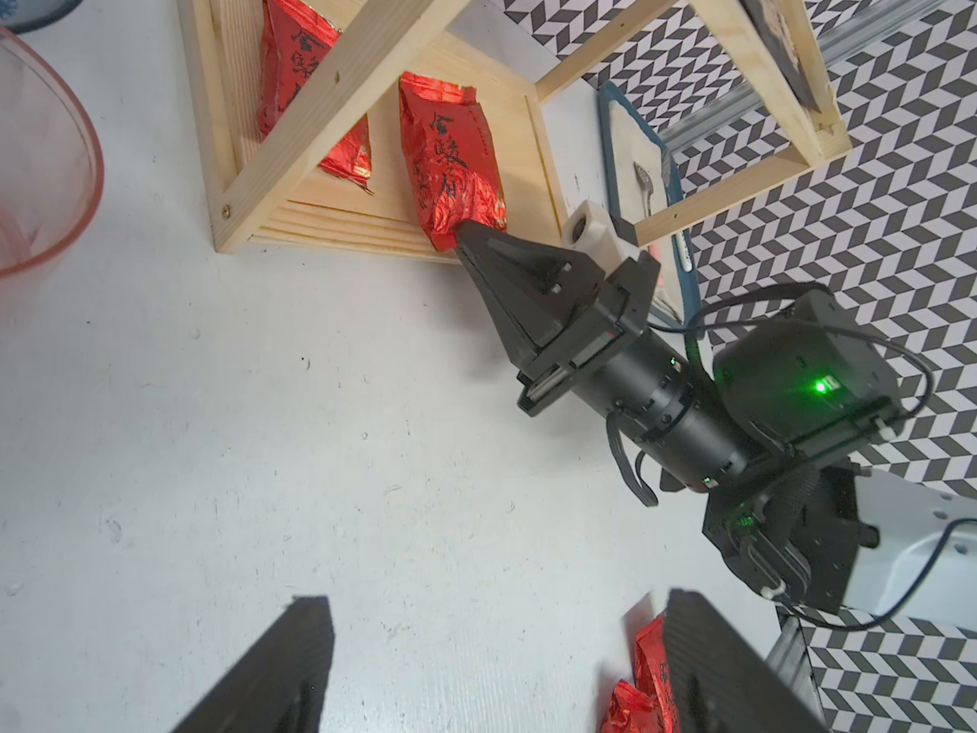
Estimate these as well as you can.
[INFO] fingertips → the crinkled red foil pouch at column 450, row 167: 24 cm
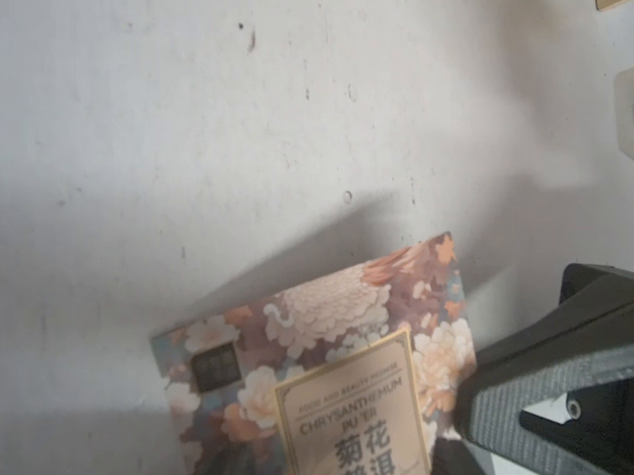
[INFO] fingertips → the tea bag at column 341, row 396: 2 cm
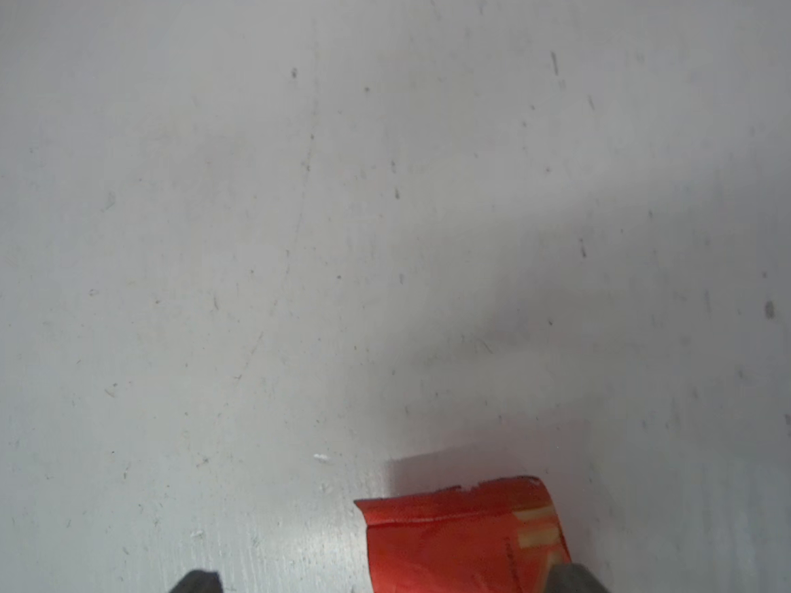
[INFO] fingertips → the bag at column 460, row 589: 4 cm
